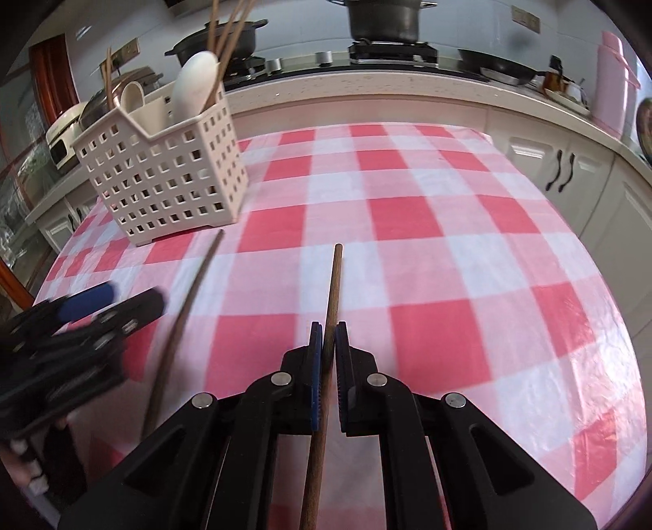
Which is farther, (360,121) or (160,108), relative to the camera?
(360,121)

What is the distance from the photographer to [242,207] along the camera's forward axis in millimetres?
244

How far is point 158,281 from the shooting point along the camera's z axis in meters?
0.190

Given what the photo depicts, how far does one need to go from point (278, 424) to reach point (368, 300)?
10.4 centimetres

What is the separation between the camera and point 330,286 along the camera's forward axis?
158 millimetres

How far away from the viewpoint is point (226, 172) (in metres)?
0.203

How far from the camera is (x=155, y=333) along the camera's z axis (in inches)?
6.06

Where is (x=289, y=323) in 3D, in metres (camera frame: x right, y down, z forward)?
(-0.023, 0.036, 0.151)

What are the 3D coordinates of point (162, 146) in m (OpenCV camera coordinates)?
(-0.131, -0.096, 0.155)

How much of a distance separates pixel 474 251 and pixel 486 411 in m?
0.119

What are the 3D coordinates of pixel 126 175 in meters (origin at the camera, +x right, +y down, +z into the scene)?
(-0.182, -0.083, 0.165)

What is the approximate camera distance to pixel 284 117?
0.378 m

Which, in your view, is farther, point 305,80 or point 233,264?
point 305,80

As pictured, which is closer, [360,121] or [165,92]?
[165,92]

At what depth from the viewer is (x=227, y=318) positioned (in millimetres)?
158

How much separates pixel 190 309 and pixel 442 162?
0.309 metres

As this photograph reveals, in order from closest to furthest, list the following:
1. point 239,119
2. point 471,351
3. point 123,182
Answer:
point 471,351, point 123,182, point 239,119

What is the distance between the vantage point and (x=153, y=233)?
0.725ft

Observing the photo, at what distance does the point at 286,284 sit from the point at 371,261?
0.202 feet

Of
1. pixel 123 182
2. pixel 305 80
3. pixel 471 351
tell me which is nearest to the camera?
pixel 471 351

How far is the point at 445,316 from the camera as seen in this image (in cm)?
14.1

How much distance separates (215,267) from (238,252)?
0.075ft

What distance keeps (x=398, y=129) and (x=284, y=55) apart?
70.4 cm
